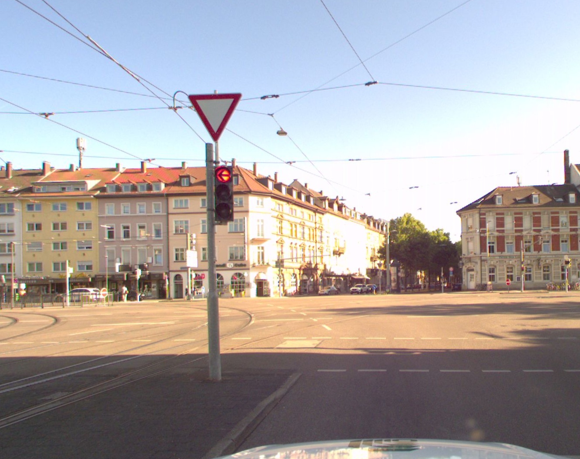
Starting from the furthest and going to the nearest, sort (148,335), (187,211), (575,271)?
(187,211) > (575,271) > (148,335)

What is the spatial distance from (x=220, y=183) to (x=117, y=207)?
2465 inches

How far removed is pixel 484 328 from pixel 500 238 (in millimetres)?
47200

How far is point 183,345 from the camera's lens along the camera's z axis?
33.9 ft

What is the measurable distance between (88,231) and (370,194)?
2185 inches

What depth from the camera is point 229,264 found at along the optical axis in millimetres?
60710

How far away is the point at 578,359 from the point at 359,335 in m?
5.30

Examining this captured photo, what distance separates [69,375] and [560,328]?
38.7 feet

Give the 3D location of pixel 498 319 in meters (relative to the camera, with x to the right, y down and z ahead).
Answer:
(7.36, 3.10, 13.57)

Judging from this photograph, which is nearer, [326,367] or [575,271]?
[326,367]

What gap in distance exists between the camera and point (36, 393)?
627cm

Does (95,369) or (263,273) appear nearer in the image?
(95,369)

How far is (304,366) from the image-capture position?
7200 mm

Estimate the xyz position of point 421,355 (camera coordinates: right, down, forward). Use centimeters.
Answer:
(259, 243, 775)

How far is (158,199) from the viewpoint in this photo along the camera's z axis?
64.2m

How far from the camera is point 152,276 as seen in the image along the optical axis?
6182cm

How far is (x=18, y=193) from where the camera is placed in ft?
224

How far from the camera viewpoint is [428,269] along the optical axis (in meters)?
74.7

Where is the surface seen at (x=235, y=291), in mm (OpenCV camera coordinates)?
(-6969, 8550, 60482)

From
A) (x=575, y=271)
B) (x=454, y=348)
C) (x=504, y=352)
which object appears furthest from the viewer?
(x=575, y=271)

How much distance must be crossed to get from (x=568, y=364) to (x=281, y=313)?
14745 mm

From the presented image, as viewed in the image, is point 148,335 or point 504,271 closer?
point 148,335

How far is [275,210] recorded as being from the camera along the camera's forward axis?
63167mm
